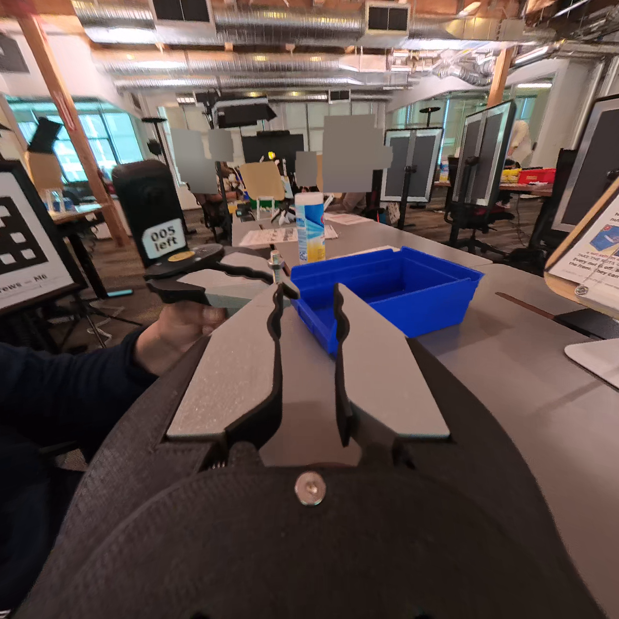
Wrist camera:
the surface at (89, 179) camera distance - 4001 mm
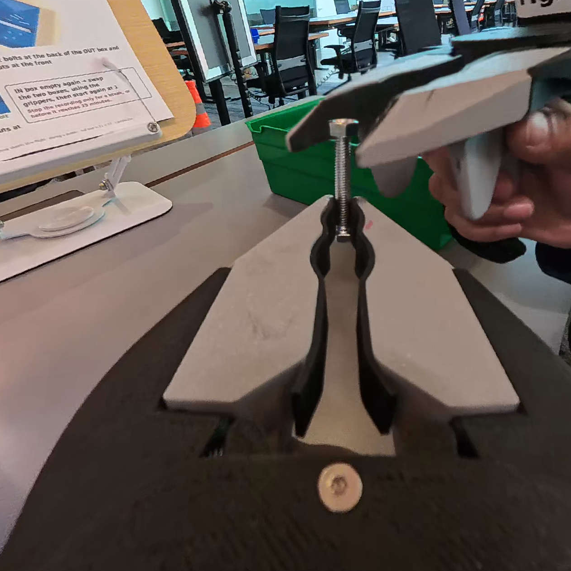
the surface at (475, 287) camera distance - 84 mm
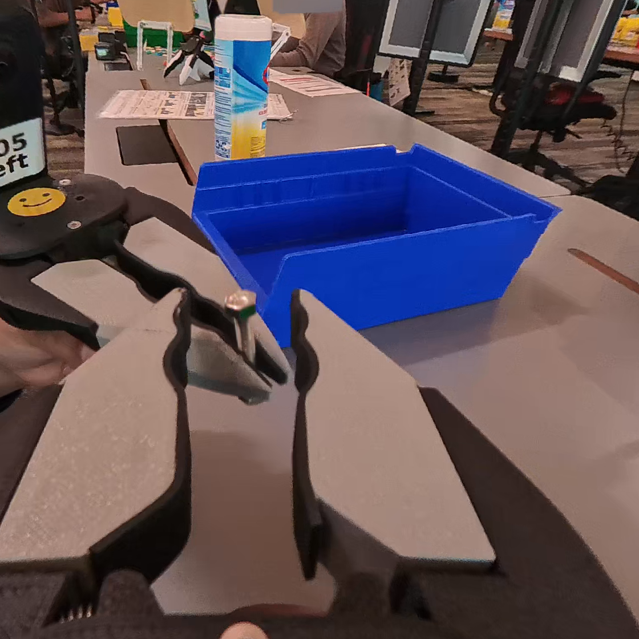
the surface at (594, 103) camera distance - 2806 mm
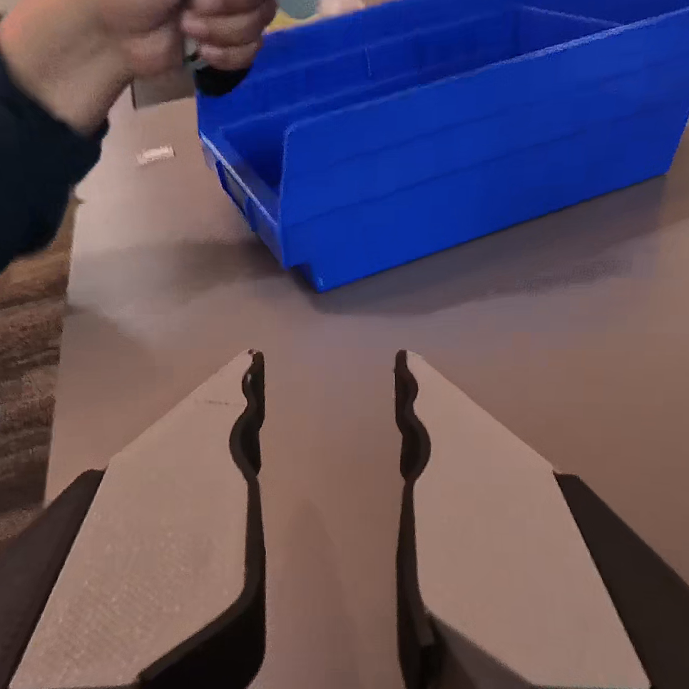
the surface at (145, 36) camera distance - 330 mm
